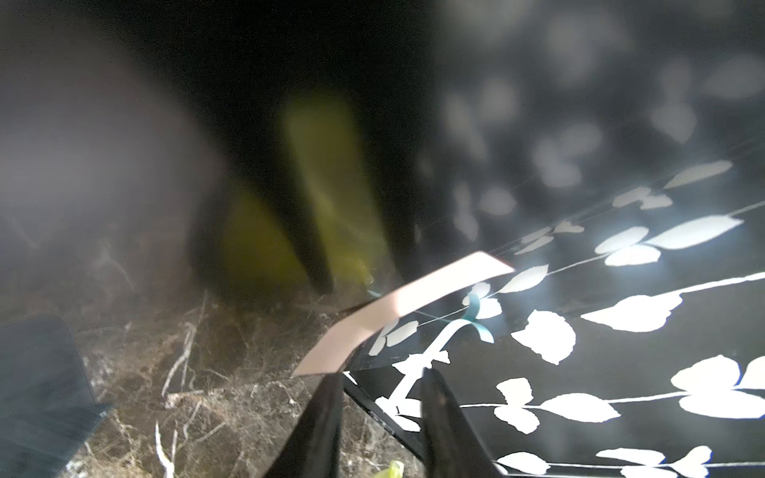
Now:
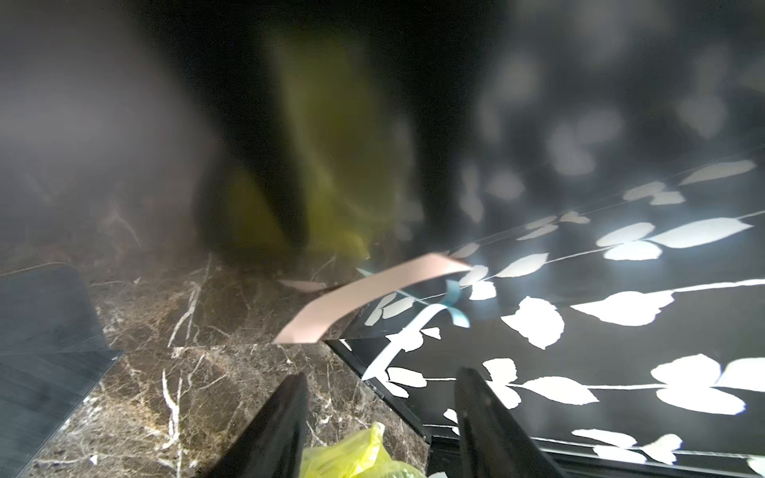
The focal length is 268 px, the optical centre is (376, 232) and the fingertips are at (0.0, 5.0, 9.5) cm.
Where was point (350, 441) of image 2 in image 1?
out of view
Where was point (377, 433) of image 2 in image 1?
[396, 474]
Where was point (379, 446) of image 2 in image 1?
out of view
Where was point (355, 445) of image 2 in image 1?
out of view
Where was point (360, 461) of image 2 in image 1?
out of view
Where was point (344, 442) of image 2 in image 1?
out of view
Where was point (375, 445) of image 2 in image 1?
out of view
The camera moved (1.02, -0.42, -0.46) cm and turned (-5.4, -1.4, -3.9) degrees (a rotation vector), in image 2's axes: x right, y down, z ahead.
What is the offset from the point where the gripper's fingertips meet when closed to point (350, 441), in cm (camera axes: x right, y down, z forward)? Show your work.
Same point in image 1: out of view, so can't triangulate
Depth by eye: about 24.0 cm
Right of the camera: about -2.3 cm
Down from the camera: about 17.5 cm
Offset = (right, down, depth) - fingertips = (-2.3, 17.5, 24.0) - (0.0, 5.0, 9.5) = (-2.3, 12.5, 14.5) cm
Between the fingers? no
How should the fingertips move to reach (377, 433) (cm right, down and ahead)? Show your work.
Same point in image 1: (396, 474)
Lens distortion: small
Without the rotation = (396, 474) rotated by (5.4, 1.4, 3.9) degrees = (386, 433)
Disparity in x = 386 - 377 = 9 px, too small to triangulate
Depth by eye: about 25.7 cm
Right of the camera: about 0.2 cm
Down from the camera: about 18.1 cm
Offset = (right, down, depth) - fingertips = (0.2, 18.1, 25.7) - (0.0, 5.0, 9.5) = (0.2, 13.1, 16.2) cm
Between the fingers? no
